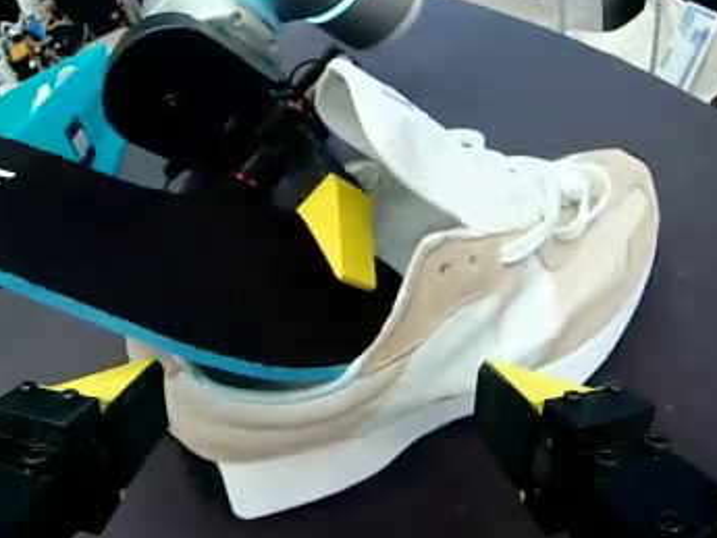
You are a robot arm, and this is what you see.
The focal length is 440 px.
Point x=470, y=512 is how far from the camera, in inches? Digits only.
6.7

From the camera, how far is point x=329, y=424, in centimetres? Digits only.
14.7

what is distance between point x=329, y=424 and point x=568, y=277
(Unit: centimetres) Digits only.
10.9

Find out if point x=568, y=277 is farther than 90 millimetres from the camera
yes

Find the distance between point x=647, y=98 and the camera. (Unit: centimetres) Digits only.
36.5

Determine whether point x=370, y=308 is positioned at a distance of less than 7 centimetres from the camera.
no

